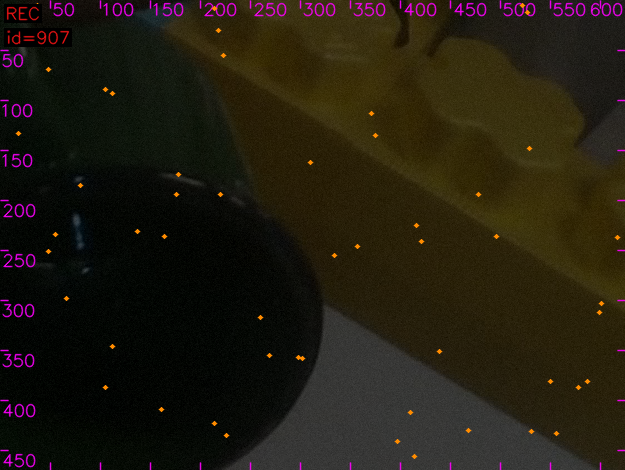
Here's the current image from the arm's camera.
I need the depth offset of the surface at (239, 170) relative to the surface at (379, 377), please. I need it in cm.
Approx. -34.4 centimetres

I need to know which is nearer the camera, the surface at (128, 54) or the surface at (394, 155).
The surface at (128, 54)

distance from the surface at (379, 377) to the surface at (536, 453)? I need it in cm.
Approx. 8.3 centimetres

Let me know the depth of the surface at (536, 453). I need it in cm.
Approx. 62.5 centimetres

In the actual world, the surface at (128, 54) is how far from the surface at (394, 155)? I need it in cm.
Approx. 64.1 centimetres

